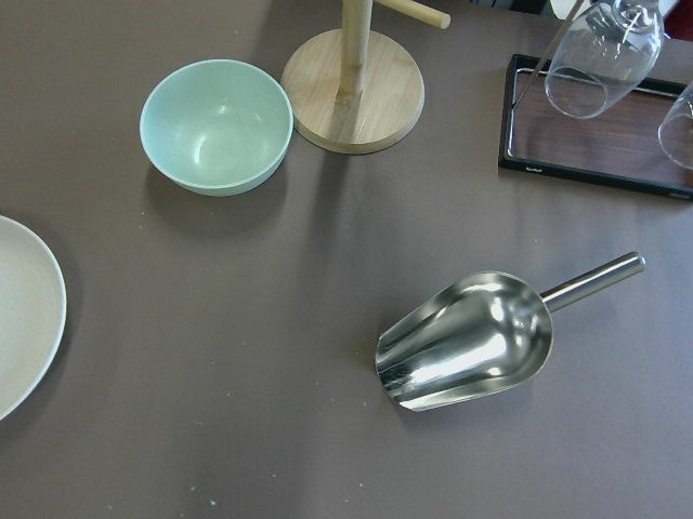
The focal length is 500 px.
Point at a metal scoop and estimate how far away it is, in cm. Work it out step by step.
Pixel: (478, 340)
Opposite edges: (383, 385), (641, 256)
Span in the image = sqrt((641 - 383)**2 + (385 - 256)**2) = 288 px
Physical span ~ 23.9 cm
Distance = focal length * physical span / span in the image = 500 * 23.9 / 288 = 41.5 cm
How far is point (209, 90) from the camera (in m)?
0.48
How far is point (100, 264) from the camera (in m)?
0.46
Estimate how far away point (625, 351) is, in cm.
44.9
